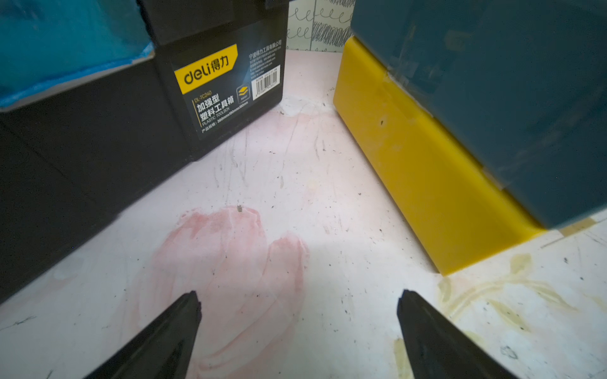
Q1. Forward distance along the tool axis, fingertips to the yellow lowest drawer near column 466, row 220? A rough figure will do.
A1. 4 cm in the pointing direction.

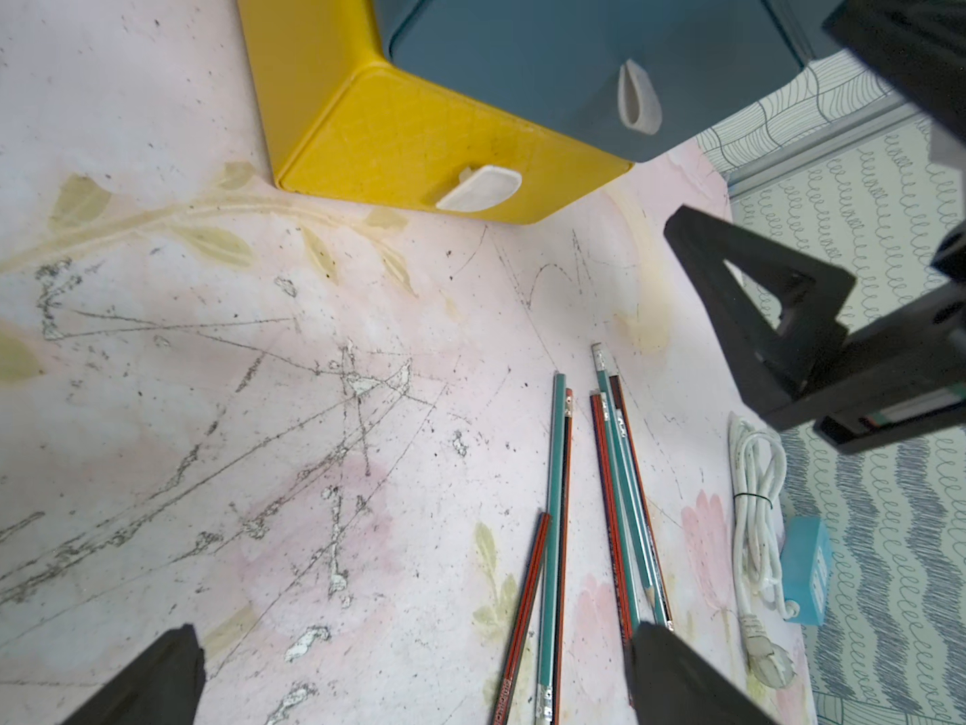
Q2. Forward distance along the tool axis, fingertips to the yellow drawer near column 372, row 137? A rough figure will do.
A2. 13 cm in the pointing direction.

